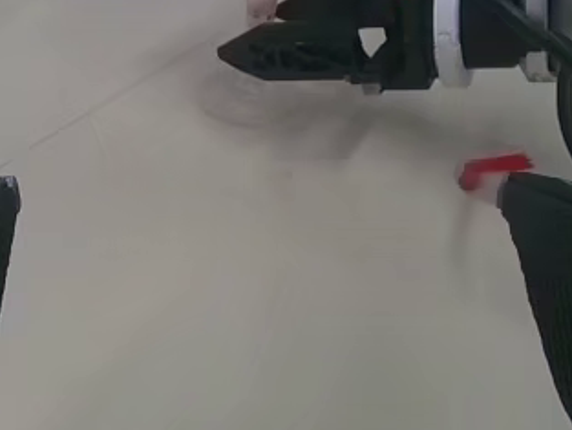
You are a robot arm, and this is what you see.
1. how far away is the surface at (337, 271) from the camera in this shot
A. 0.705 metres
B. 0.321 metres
B
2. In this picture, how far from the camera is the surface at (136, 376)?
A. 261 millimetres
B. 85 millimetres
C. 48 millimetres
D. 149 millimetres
A
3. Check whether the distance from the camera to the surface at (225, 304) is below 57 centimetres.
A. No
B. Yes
B
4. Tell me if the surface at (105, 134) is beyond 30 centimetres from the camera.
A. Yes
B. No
A
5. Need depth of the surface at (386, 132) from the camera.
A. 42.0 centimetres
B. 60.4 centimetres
A
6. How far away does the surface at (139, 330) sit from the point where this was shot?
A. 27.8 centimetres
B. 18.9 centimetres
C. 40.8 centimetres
A
